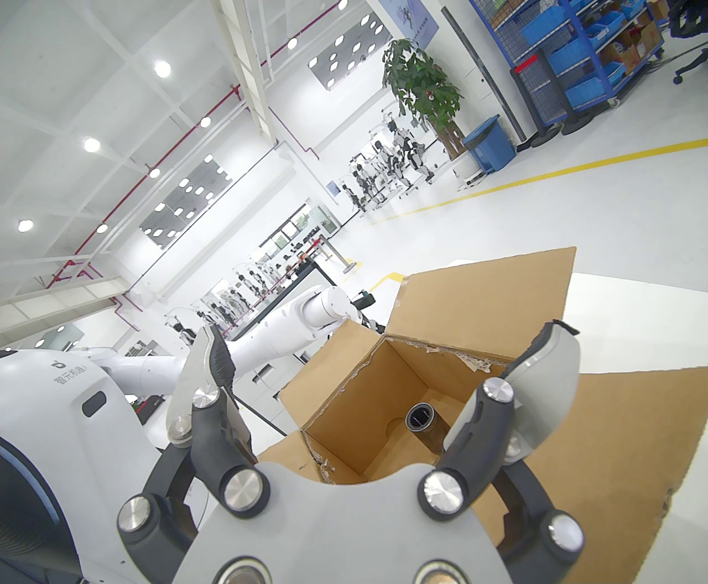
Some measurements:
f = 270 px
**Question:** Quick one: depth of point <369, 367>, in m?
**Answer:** around 0.509 m

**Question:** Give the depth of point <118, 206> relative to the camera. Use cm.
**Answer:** around 529.6 cm

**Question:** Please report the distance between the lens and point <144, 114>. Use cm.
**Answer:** around 412.3 cm

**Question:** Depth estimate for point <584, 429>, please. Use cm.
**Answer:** around 29.8 cm

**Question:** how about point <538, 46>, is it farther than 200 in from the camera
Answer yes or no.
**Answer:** no

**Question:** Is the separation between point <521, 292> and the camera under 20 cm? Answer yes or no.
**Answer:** no

